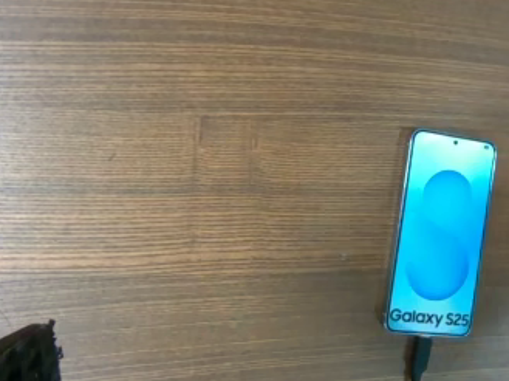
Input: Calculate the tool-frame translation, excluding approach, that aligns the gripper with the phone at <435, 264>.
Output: right: 9.8 cm and down: 14.9 cm
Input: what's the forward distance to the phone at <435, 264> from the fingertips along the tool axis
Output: 22.7 cm
